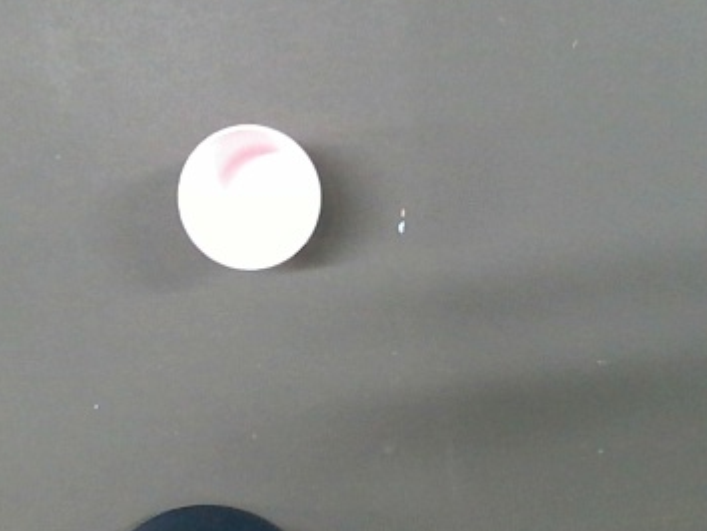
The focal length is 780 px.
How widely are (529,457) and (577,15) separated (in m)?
0.289

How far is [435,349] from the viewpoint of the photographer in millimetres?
521

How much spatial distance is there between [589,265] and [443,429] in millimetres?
146

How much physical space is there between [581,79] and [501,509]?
0.294 meters

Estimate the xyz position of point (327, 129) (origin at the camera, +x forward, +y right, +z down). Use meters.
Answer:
(0.492, -0.017, -0.084)

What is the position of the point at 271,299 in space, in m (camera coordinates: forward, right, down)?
(0.511, -0.054, 0.023)

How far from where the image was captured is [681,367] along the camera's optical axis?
53.0cm

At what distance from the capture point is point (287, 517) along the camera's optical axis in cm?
54.1

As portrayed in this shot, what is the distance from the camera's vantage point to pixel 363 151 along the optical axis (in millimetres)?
495

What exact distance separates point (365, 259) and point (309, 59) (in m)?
0.129

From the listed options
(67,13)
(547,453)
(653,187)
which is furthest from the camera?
(547,453)

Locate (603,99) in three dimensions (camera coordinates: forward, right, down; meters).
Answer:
(0.494, 0.153, -0.101)

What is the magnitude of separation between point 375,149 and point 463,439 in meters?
0.207

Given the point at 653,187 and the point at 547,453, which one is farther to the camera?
the point at 547,453

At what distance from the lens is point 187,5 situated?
0.475 metres

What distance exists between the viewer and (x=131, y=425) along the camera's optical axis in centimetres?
52.4

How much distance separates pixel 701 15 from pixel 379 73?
196 millimetres

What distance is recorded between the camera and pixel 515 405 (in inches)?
20.91

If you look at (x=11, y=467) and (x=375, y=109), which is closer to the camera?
(x=375, y=109)

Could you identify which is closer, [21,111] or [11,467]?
[21,111]

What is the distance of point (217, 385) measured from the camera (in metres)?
0.520

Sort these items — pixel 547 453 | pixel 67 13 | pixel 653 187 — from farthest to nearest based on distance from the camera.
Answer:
pixel 547 453 > pixel 653 187 > pixel 67 13

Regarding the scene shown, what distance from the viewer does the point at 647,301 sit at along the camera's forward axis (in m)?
0.520
